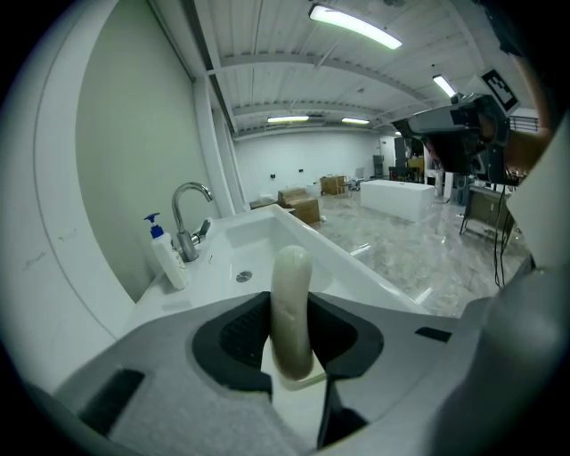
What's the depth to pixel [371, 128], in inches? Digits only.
170.9
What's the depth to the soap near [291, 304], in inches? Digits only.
3.2
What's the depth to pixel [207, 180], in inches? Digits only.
58.6
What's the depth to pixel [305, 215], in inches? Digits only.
108.1
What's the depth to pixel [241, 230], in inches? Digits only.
30.5
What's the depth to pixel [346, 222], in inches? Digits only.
96.8
